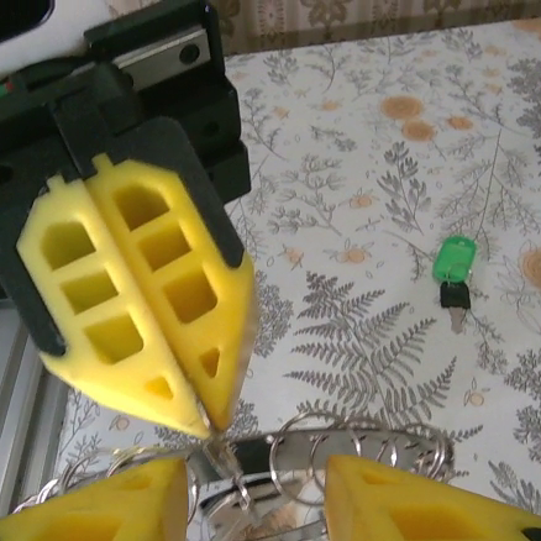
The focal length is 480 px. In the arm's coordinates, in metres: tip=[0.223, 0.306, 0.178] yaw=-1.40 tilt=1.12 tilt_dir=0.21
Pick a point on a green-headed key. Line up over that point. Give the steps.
Green-headed key: at (455, 269)
Where the gripper would land: below the picture
Gap right in the picture ≈ 0.123 m
Gap up in the picture ≈ 0.181 m
Picture right, in the arm's axes = (cos(yaw), sin(yaw)) = (cos(-1.40), sin(-1.40)) = (0.170, -0.985)
Picture up, in the arm's axes = (-sin(yaw), cos(yaw)) = (0.985, 0.170)
Move = gap right × picture right + gap up × picture up = 0.123 × (0.170, -0.985) + 0.181 × (0.985, 0.170) = (0.199, -0.090) m
Goal = tip + move = (0.223, 0.306) + (0.199, -0.090) = (0.422, 0.216) m
Distance to move = √(0.199² + (-0.090)²) = 0.218 m
Already lined up (within 0.02 m)? 0.218 ≥ 0.02, so no
